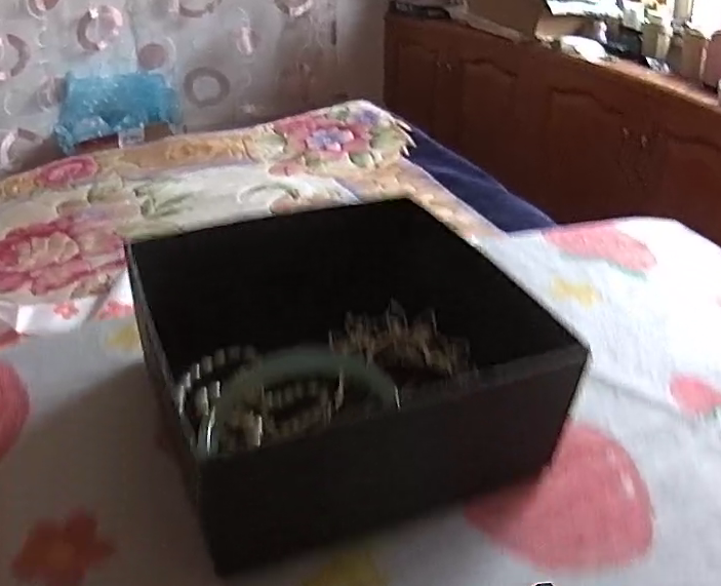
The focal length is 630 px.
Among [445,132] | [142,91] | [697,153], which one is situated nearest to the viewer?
[697,153]

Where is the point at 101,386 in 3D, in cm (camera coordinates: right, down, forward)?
(-11.0, 3.7, 25.0)

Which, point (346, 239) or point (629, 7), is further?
point (629, 7)

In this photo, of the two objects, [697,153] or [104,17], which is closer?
[697,153]

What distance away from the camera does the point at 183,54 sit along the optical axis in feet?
6.269

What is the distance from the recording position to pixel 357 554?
0.609 feet

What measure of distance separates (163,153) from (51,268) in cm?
45.5

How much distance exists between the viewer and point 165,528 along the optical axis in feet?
0.622

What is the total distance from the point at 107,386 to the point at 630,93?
147.0 centimetres

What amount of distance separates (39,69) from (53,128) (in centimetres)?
20.9

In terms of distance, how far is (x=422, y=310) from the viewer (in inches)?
10.78

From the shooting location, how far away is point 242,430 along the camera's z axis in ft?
0.715

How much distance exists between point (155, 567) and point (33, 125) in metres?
1.964

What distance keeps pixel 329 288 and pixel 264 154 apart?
1094 millimetres

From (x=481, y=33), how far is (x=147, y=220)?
1245mm

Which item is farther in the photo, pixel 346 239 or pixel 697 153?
pixel 697 153

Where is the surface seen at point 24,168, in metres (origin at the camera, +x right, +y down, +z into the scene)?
(-1.052, -0.445, 1.803)

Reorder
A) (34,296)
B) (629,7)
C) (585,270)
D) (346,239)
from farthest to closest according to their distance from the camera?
(629,7)
(34,296)
(585,270)
(346,239)

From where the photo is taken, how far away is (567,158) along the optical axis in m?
1.625

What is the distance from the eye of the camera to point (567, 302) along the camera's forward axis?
32.8 cm

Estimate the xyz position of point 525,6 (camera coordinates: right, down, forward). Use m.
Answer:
(0.468, -0.821, 1.613)

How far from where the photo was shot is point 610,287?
1.136 ft

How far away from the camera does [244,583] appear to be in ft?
0.570
